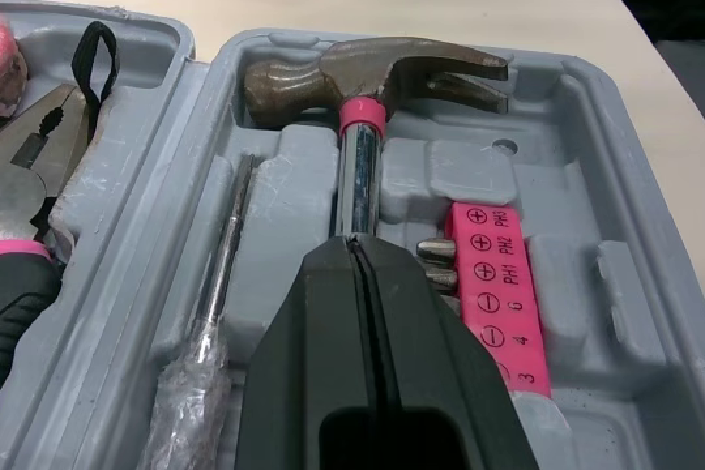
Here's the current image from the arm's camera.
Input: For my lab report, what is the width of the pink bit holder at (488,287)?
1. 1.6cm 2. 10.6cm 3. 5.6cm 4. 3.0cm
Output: 1
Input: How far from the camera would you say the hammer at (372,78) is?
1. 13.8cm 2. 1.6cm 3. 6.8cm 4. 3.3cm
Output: 1
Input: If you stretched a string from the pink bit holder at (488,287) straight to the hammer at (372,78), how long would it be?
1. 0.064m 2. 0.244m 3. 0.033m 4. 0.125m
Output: 1
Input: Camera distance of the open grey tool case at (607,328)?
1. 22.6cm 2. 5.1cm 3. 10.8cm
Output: 3
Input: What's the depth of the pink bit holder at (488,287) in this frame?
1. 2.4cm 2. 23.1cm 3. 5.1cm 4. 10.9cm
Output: 4
